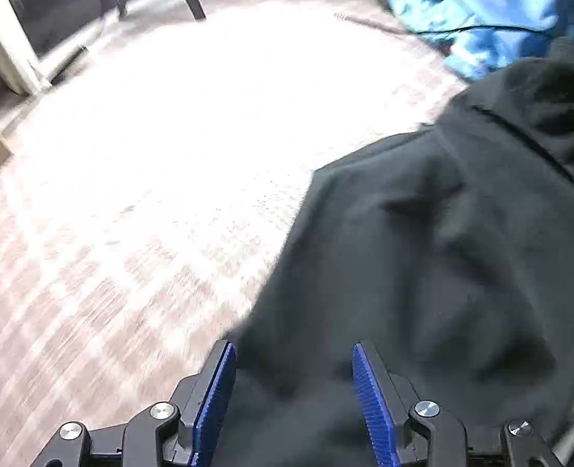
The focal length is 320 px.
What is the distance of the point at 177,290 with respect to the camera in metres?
0.216

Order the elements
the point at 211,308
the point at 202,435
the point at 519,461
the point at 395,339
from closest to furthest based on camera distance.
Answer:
the point at 519,461, the point at 202,435, the point at 395,339, the point at 211,308

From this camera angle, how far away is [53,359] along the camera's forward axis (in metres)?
0.192

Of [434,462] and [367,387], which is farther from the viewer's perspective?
[367,387]

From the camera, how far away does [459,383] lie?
0.464 feet

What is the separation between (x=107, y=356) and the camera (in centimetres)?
19.6

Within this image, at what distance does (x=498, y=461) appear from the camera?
4.8 centimetres

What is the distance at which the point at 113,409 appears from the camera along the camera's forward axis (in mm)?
181

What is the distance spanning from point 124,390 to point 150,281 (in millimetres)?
83

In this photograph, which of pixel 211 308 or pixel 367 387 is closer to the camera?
pixel 367 387

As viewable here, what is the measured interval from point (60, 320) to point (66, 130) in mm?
220

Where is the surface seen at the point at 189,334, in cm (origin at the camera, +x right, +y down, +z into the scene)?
(-6.6, 6.7, 20.3)

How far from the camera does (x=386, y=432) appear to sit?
6.1cm

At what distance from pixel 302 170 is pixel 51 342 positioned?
24.9 centimetres

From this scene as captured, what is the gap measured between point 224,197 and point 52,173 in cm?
20.0

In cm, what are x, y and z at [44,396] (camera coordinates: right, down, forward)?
(-19.7, 12.5, 17.8)

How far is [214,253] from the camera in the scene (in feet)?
0.742
